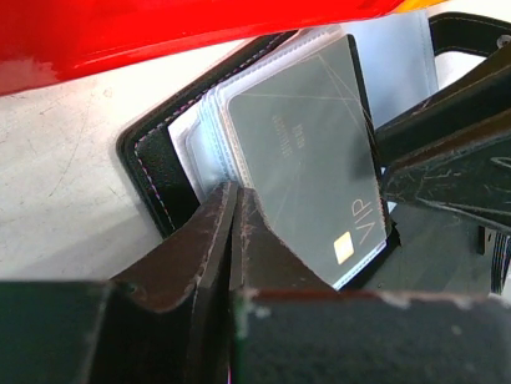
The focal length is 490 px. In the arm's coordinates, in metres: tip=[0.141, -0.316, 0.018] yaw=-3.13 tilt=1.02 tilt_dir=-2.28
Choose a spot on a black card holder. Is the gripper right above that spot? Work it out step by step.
Black card holder: pixel (148, 166)
Where the gripper would land: (220, 192)
Offset right in the image ≈ -0.027 m
Offset up in the image ≈ 0.013 m
Image right, in the arm's axes = (cos(yaw), sin(yaw)) = (cos(-3.13), sin(-3.13)) = (-1.000, -0.012)
Image up, in the arm's axes = (-sin(yaw), cos(yaw)) = (0.012, -1.000)
Move = offset right × image right + offset up × image up = -0.027 × (-1.000, -0.012) + 0.013 × (0.012, -1.000) = (0.027, -0.013) m
New position = tip + move = (0.141, -0.316) + (0.027, -0.013) = (0.168, -0.329) m
Distance to move = √(0.027² + (-0.013)²) = 0.030 m
Lined up (within 0.02 m)? 0.030 ≥ 0.02, so no
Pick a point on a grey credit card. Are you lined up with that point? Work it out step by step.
Grey credit card: pixel (304, 147)
Where the gripper would land: (220, 192)
Offset right in the image ≈ 0.026 m
Offset up in the image ≈ 0.013 m
Image right, in the arm's axes = (cos(yaw), sin(yaw)) = (cos(-3.13), sin(-3.13)) = (-1.000, -0.012)
Image up, in the arm's axes = (-sin(yaw), cos(yaw)) = (0.012, -1.000)
Move = offset right × image right + offset up × image up = 0.026 × (-1.000, -0.012) + 0.013 × (0.012, -1.000) = (-0.026, -0.013) m
New position = tip + move = (0.141, -0.316) + (-0.026, -0.013) = (0.115, -0.329) m
Distance to move = √((-0.026)² + (-0.013)²) = 0.029 m
Lined up (within 0.02 m)? 0.029 ≥ 0.02, so no
